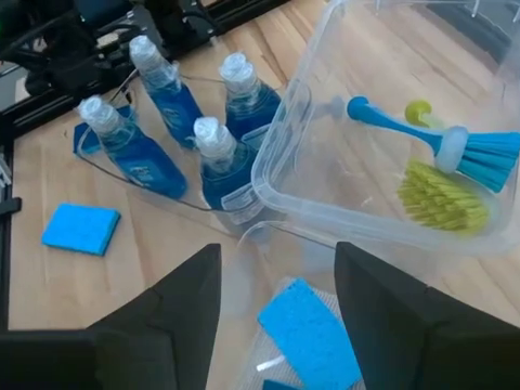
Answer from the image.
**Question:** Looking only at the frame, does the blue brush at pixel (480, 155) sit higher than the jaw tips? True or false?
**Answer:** True

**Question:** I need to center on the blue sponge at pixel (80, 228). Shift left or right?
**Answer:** left

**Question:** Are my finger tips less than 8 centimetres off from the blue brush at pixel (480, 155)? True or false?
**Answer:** False

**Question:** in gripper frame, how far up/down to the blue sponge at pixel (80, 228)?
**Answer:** Down by 15.3 centimetres

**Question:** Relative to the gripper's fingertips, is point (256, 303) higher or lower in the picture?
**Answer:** Lower

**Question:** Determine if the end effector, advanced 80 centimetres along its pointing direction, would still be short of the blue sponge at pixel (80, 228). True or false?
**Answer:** False

